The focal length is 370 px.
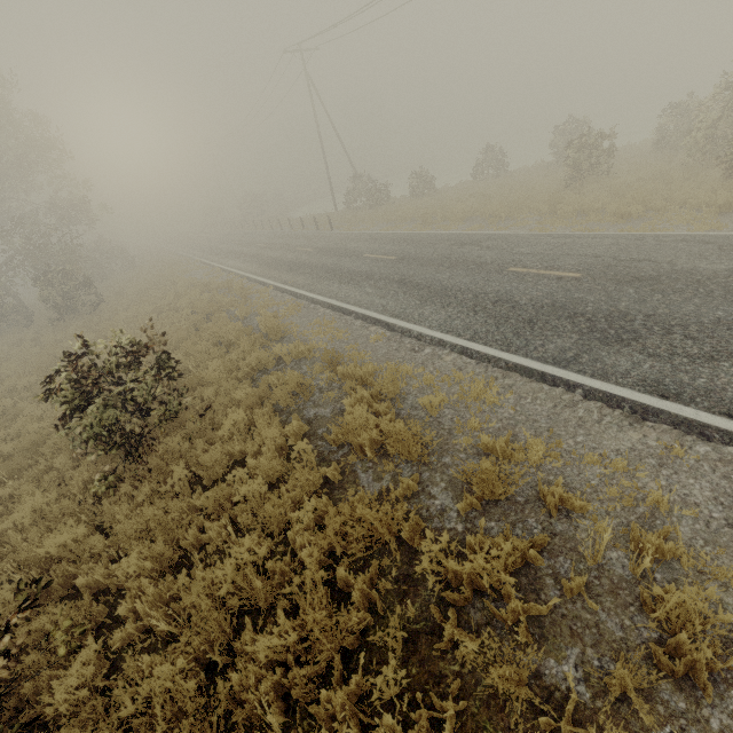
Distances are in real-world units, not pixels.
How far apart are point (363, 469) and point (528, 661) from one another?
297 cm

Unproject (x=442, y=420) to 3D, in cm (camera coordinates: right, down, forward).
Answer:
(125, 89, 599)

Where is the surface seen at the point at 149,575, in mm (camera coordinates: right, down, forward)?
(-2866, 2760, 4840)

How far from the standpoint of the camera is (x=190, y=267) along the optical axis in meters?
27.9

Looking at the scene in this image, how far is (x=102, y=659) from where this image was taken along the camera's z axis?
13.5 ft

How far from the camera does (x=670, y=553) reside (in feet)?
11.3

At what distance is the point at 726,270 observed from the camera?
7258 mm

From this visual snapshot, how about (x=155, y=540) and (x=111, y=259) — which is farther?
(x=111, y=259)

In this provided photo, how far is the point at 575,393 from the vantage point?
5.70 m

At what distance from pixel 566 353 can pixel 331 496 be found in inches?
183

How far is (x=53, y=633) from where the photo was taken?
4.16 meters

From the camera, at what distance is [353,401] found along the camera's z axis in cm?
670

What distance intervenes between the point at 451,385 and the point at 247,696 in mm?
5085

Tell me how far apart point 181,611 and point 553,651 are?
12.6ft

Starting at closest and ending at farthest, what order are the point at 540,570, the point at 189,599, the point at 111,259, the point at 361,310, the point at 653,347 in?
the point at 540,570 → the point at 189,599 → the point at 653,347 → the point at 361,310 → the point at 111,259

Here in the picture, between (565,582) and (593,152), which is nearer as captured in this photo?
(565,582)

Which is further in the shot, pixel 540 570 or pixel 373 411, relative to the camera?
pixel 373 411

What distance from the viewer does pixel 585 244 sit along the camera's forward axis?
10.6 meters

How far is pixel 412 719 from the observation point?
3.13 m

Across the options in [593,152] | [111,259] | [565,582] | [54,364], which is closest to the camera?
[565,582]

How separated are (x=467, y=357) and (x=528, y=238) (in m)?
7.43

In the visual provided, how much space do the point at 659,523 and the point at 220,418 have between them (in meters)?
7.23
